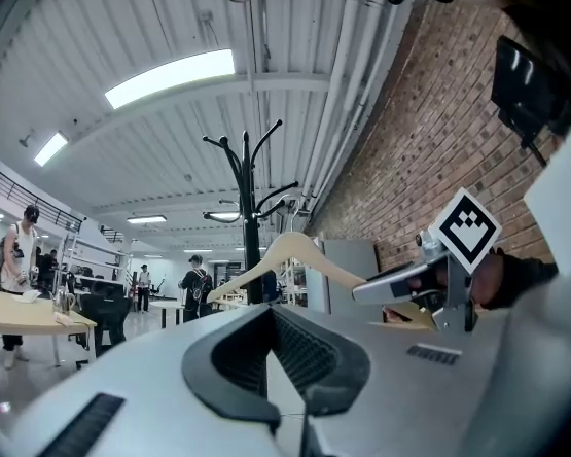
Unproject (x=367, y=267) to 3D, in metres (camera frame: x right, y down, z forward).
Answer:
(0.711, 0.327, 1.248)

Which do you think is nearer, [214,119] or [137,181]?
[214,119]

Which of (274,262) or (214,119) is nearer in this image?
(274,262)

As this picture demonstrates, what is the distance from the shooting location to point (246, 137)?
0.567 m

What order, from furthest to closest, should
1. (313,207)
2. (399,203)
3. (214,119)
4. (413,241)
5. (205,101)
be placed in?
1. (313,207)
2. (214,119)
3. (205,101)
4. (399,203)
5. (413,241)

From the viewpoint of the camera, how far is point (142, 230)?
132.67 inches

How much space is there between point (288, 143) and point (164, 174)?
2.127m

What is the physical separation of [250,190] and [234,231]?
384.9 cm

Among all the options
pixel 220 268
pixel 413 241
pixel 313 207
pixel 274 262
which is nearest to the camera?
pixel 274 262

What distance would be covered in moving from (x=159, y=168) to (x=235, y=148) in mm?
1334

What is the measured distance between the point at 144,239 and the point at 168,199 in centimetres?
193.5

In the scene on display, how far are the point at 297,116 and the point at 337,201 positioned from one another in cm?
124.8

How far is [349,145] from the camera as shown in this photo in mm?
1647

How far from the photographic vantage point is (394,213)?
113.4cm

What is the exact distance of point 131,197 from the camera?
95.53 inches

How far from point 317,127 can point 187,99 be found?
4.834 ft

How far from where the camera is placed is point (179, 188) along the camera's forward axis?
100.62 inches

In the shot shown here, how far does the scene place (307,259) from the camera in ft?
0.793

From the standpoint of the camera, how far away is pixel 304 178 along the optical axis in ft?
9.064

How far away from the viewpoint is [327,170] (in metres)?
1.980

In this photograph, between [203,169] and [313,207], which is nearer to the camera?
[203,169]

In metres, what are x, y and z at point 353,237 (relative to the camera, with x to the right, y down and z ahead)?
(0.816, 0.102, 1.805)

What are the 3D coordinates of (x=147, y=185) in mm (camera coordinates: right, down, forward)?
(-2606, -845, 2262)
